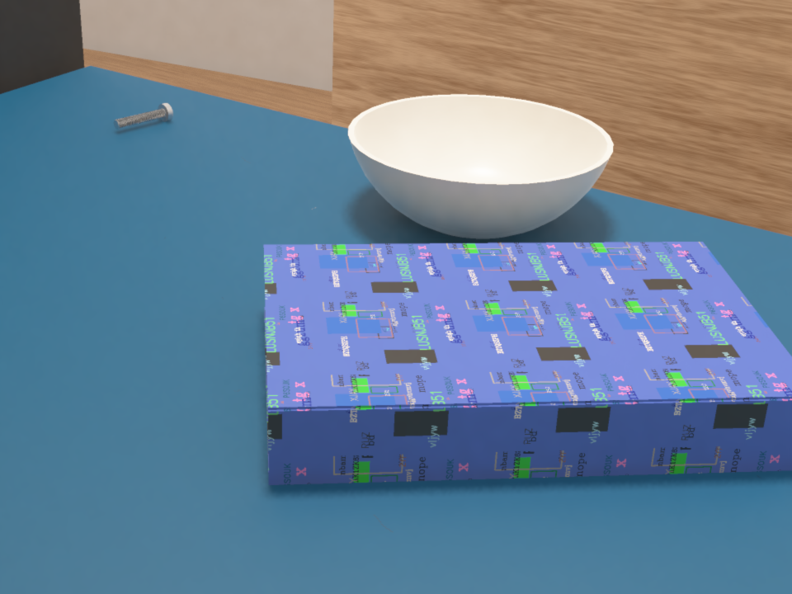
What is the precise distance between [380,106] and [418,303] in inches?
8.43

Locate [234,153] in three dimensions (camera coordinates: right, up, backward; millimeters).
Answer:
(-96, 85, -755)

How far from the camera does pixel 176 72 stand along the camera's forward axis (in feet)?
12.137

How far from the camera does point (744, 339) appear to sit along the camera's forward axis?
501mm

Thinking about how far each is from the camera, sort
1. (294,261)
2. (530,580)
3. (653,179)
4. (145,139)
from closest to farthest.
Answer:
(530,580) → (294,261) → (145,139) → (653,179)

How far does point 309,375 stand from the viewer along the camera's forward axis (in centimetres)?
46.2

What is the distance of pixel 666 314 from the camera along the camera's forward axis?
51.7cm

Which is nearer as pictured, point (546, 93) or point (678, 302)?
point (678, 302)

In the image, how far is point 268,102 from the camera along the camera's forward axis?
3.480 meters

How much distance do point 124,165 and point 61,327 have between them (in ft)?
0.652

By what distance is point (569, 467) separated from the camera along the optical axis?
465 millimetres

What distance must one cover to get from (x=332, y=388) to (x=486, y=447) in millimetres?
60

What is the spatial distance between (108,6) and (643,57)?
302.4 cm

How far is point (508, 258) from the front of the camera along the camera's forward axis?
560 millimetres

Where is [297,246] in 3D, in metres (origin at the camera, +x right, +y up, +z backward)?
(-0.044, 0.023, -0.563)

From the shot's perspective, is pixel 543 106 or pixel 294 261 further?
pixel 543 106

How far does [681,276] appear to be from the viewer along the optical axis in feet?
1.806
